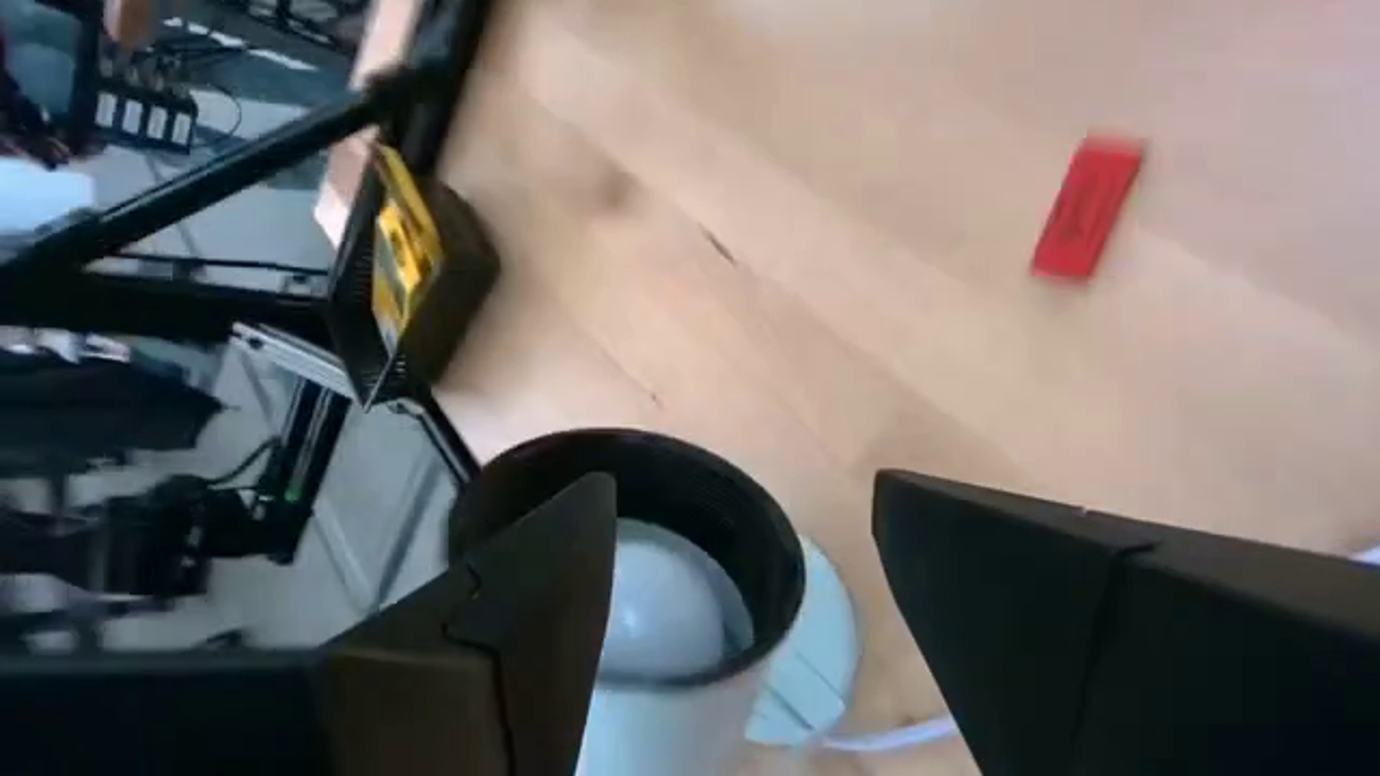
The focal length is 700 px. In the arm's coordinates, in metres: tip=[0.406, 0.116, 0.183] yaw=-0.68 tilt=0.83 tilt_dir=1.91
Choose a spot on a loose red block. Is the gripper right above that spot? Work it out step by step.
Loose red block: at (1085, 210)
Spot straight below the gripper: (1081, 453)
Error right in the picture: about 0.004 m
Error up in the picture: about 0.088 m
Picture right, in the arm's axes = (cos(yaw), sin(yaw)) = (cos(-0.68), sin(-0.68)) = (0.778, -0.629)
Picture up, in the arm's axes = (-sin(yaw), cos(yaw)) = (0.629, 0.778)
Move = error right * picture right + error up * picture up = 0.004 * (0.778, -0.629) + 0.088 * (0.629, 0.778) = (0.058, 0.066) m
New position = tip + move = (0.406, 0.116) + (0.058, 0.066) = (0.464, 0.182) m
Length of the move = sqrt(0.058^2 + 0.066^2) = 0.088 m
Lined up (within 0.02 m)? 0.088 >= 0.02, so no
